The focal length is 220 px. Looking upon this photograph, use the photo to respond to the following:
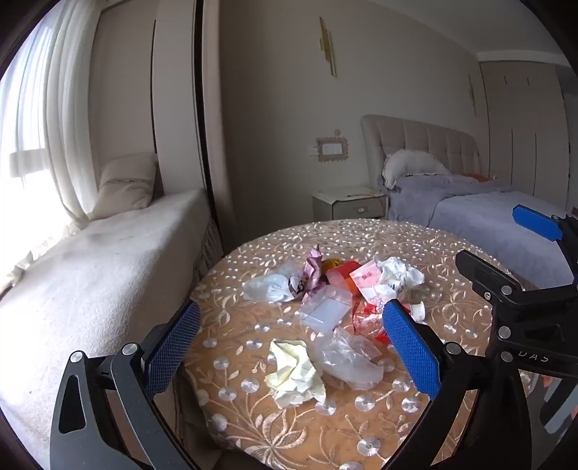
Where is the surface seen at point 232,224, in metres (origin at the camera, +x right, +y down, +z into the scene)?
(-0.314, -0.093, 1.158)

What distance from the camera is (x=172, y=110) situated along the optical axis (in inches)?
36.39

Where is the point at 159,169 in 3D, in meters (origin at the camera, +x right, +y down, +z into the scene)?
(-0.732, -0.402, 1.036)

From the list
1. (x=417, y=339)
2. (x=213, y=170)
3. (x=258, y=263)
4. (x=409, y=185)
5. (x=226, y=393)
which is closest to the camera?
(x=417, y=339)

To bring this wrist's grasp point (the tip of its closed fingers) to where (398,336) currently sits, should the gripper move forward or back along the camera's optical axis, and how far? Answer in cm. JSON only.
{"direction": "back", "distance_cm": 4.2}

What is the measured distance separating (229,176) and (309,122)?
869 millimetres

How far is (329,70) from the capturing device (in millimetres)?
1389

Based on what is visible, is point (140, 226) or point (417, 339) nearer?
point (417, 339)

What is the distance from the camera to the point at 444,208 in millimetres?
1060

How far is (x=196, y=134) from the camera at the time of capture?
1.016 metres

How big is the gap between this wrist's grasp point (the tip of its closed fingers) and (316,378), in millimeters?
117

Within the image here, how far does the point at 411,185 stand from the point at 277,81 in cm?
122.9

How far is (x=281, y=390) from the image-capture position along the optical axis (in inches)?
7.69

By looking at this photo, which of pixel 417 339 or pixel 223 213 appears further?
pixel 223 213

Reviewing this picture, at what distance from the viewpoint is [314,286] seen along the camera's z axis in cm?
41.4

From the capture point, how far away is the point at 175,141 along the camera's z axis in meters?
0.999

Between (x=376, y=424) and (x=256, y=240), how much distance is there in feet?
1.878

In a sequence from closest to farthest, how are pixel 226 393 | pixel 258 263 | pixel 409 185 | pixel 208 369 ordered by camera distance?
pixel 226 393 < pixel 208 369 < pixel 258 263 < pixel 409 185

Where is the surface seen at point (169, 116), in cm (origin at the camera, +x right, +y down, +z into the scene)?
(-65.8, -67.6, 93.6)

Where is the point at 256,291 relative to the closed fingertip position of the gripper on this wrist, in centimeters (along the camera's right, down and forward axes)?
(-5.9, 5.1, 24.1)

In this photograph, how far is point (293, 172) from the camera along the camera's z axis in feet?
5.414

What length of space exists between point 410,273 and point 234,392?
33.2 centimetres

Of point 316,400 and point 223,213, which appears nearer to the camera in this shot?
point 316,400

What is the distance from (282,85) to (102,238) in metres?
1.529

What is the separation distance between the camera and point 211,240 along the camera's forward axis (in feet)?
2.998

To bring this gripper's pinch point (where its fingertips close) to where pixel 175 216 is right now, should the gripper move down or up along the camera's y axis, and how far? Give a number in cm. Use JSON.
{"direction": "up", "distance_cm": 11.1}

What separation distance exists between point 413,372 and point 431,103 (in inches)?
104.71
